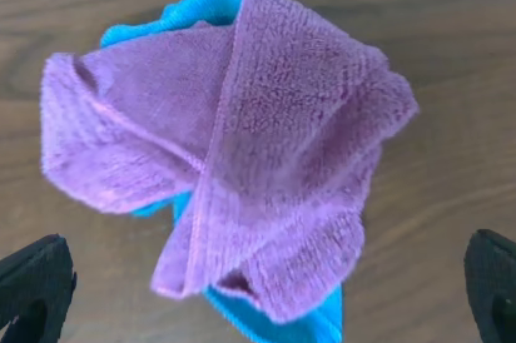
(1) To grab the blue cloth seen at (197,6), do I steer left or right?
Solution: Left
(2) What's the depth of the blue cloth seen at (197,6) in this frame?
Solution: Roughly 21.2 centimetres
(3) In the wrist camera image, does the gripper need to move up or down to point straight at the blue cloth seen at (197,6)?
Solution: Up
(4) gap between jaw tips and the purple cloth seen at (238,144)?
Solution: Roughly 8.4 centimetres
